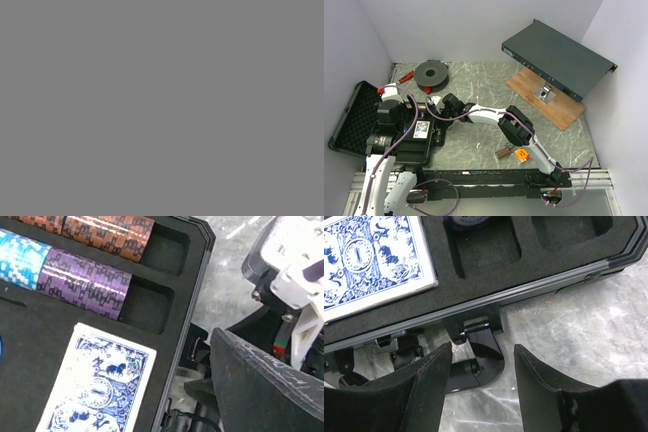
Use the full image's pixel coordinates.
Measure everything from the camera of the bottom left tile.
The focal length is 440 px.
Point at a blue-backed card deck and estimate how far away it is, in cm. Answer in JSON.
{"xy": [97, 392], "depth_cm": 32.5}
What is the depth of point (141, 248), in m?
0.354
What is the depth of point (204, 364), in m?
0.350
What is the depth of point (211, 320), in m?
0.408
